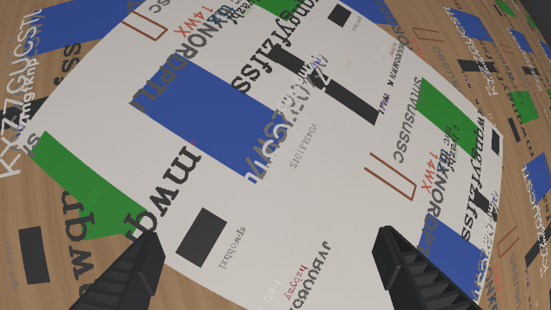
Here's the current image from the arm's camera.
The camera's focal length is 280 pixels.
pointing at point (59, 52): required horizontal and vertical move
Report lengths in centimetres. Use a full sentence.
=> Move 11.9 cm to the left and 7.1 cm up to align with point (59, 52).
Which way is point (56, 77) from the gripper, left or right? Tell me briefly.
=> It's left for point (56, 77).
State the lateral offset of the sheet of paper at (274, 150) with respect to the gripper tips. Report lengths in centimetres. Tell me briefly.
=> About 0.4 cm to the right.
